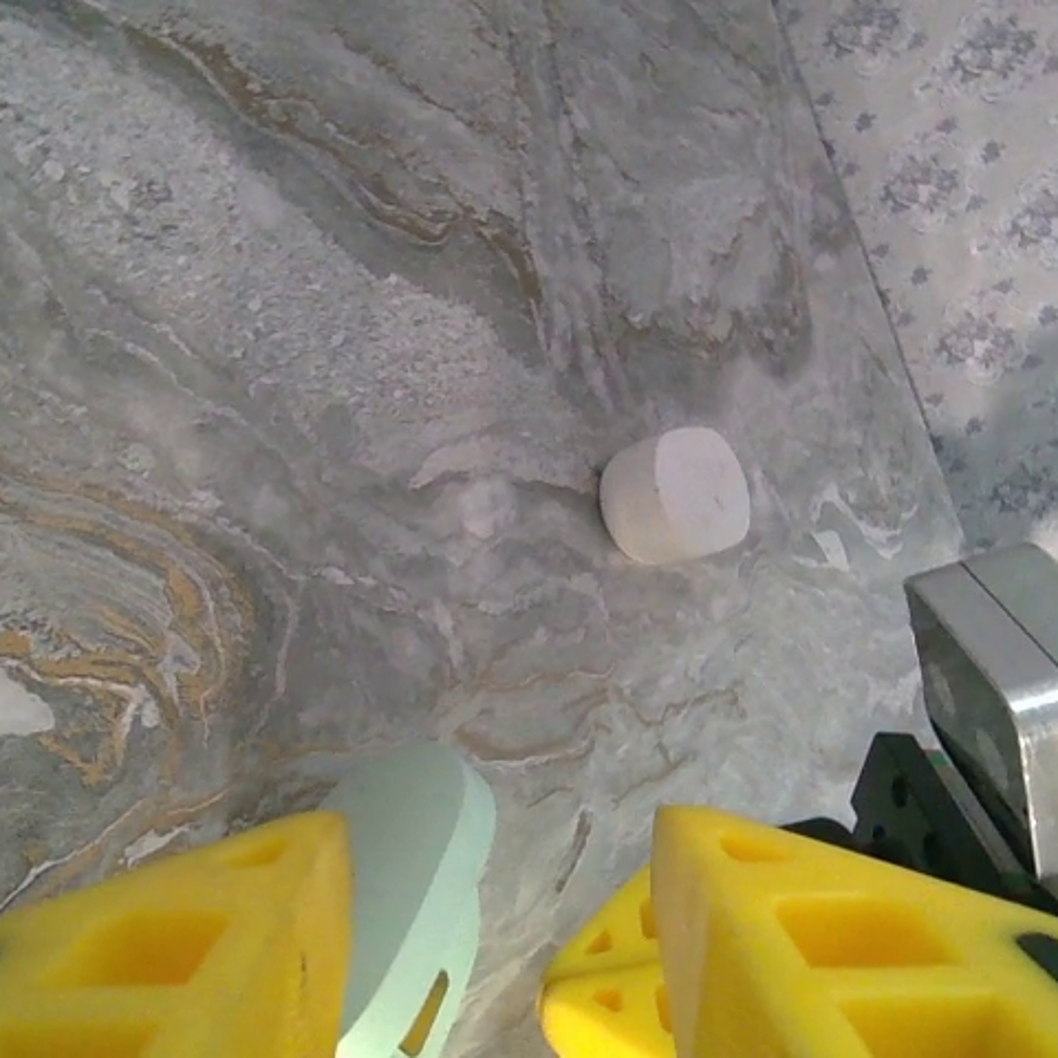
the white round pod at 677,486 grasp width (millimeters) = 38
the white round pod at 677,486 depth value (millimeters) = 258
